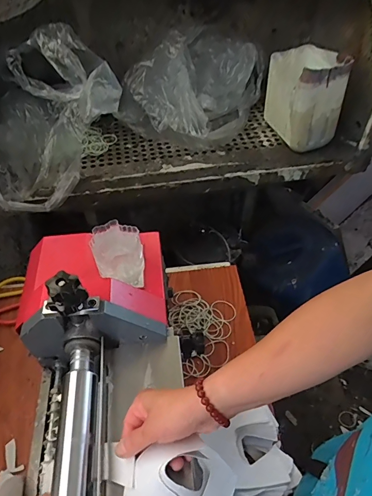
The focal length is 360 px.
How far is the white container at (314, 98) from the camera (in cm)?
87.1
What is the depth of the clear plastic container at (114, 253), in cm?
57.1
